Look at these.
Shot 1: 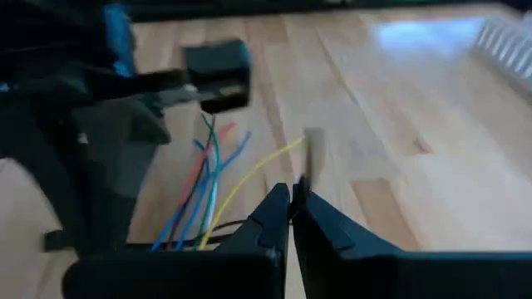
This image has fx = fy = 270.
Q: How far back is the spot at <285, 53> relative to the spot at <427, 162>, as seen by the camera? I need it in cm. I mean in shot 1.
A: 13.6
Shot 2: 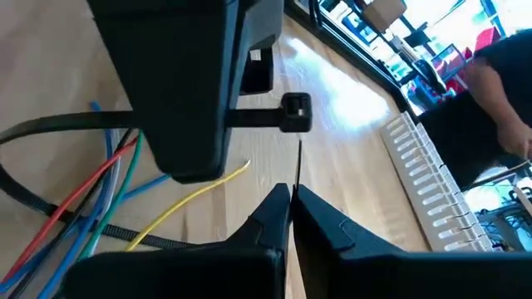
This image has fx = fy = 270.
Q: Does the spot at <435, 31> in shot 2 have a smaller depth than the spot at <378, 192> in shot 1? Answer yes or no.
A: No
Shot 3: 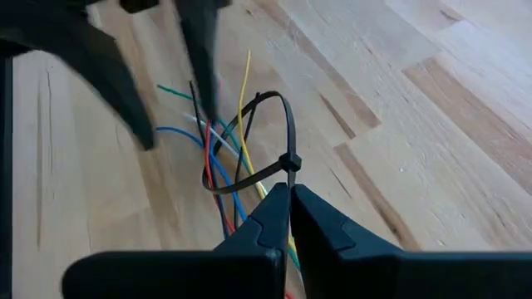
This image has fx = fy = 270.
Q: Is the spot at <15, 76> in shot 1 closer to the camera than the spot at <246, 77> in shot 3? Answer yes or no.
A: Yes
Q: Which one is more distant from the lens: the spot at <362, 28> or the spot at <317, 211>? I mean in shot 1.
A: spot at <362, 28>
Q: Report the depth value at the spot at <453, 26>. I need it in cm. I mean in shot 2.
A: 316.2
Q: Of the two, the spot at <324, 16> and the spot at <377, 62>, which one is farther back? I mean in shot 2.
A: spot at <377, 62>
